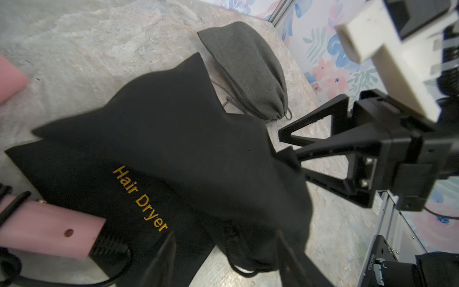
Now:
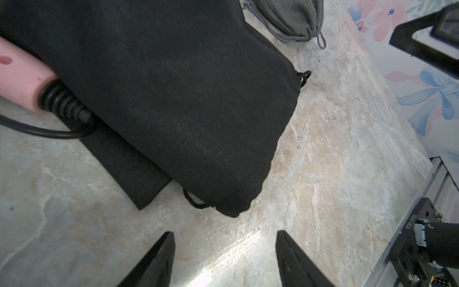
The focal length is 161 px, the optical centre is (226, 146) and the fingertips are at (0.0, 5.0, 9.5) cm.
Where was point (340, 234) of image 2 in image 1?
out of view
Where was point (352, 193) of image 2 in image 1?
[324, 249]
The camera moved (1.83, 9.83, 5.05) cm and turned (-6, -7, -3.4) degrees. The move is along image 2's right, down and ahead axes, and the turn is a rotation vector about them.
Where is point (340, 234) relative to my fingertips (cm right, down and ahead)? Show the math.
In image 1: out of view, so can't triangulate
Depth by eye ≈ 22.1 cm
Right of the camera ≈ 15.8 cm
Down from the camera ≈ 11.4 cm
From the fingertips = (right, down, depth) − fingertips = (15.8, 11.4, 22.1) − (0.0, 5.0, 9.5) = (15.8, 6.4, 12.6) cm
Between the fingers? no
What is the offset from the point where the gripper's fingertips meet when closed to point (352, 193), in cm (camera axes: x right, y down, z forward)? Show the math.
In image 1: (324, 249)
Lens distortion: small, but non-square pixels can throw off triangulation
Depth by eye ≈ 25.5 cm
Right of the camera ≈ 20.2 cm
Down from the camera ≈ 7.1 cm
From the fingertips = (right, down, depth) − fingertips = (20.2, 7.1, 25.5) − (0.0, 5.0, 9.5) = (20.2, 2.1, 16.0) cm
Between the fingers? no
